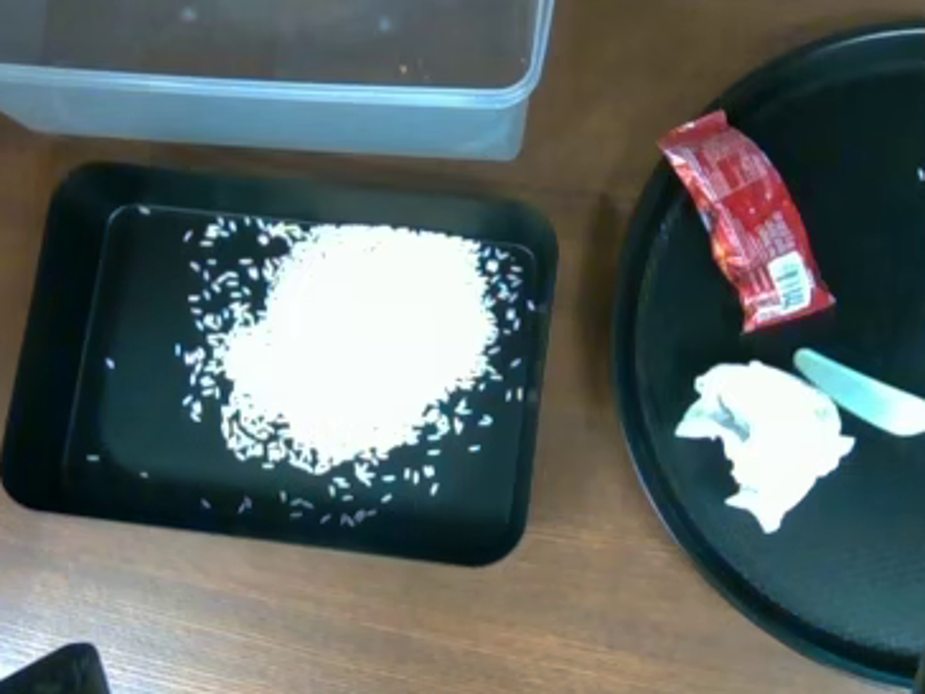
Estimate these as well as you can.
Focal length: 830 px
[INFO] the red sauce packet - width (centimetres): 4.5
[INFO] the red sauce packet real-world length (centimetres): 11.7
